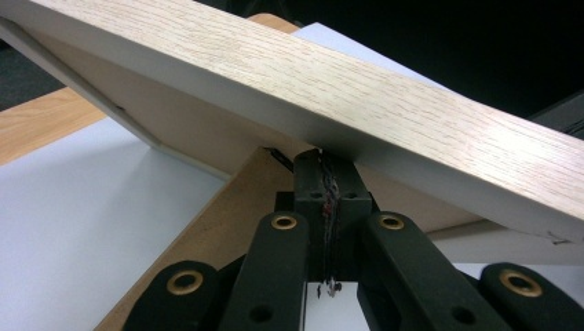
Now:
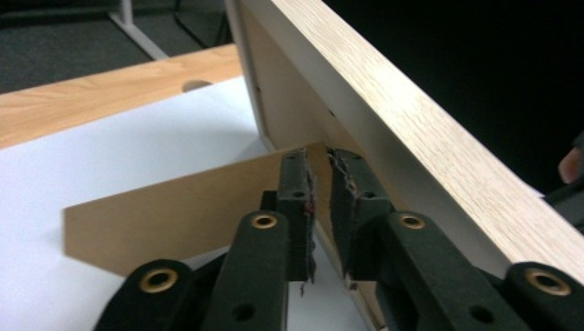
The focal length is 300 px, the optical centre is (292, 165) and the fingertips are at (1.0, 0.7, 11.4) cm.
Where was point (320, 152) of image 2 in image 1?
[264, 155]
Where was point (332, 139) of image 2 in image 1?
[270, 141]
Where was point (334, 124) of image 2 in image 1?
[263, 129]
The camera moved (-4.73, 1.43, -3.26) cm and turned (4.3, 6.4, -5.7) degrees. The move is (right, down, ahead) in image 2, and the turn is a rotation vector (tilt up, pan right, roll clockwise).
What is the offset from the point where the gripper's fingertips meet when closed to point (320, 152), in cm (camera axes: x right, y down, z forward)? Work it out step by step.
In image 1: (264, 155)
Lens distortion: small
With the camera's turn undone = (264, 155) rotated by (-4.3, -6.4, 5.7) degrees = (230, 173)
Shift in x = 230 - 320 = -90 px
Pixels from centre = 230 - 292 = -62 px
Depth = (focal length · move right - pixels from centre · move ahead) / shift = (300 · (-4.73) - (-62) · (-3.26)) / (-90) = (-1419 - 202.12) / (-90) = -1621.12 / (-90) = 18.0 cm
Right of the camera = (x - centre x) · depth / focal length = (320 - 292) · 18.0 / 300 = 1.7 cm
Down from the camera = (y - centre y) · depth / focal length = (152 - 165) · 18.0 / 300 = -0.8 cm
Offset = (right, down, depth) - fingertips = (1.7, -0.8, 18.0) - (1.0, 0.7, 11.4) = (0.7, -1.5, 6.6) cm
Between the fingers? no
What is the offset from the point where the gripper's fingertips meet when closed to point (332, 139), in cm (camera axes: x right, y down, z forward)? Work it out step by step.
In image 1: (270, 141)
Lens distortion: small
With the camera's turn undone = (270, 141) rotated by (-4.3, -6.4, 5.7) degrees = (237, 160)
Shift in x = 237 - 332 = -95 px
Pixels from centre = 237 - 292 = -55 px
Depth = (focal length · move right - pixels from centre · move ahead) / shift = (300 · (-4.73) - (-55) · (-3.26)) / (-95) = (-1419 - 179.3) / (-95) = -1598.3 / (-95) = 16.8 cm
Right of the camera = (x - centre x) · depth / focal length = (332 - 292) · 16.8 / 300 = 2.2 cm
Down from the camera = (y - centre y) · depth / focal length = (139 - 165) · 16.8 / 300 = -1.5 cm
Offset = (right, down, depth) - fingertips = (2.2, -1.5, 16.8) - (1.0, 0.7, 11.4) = (1.2, -2.2, 5.4) cm
Between the fingers? no
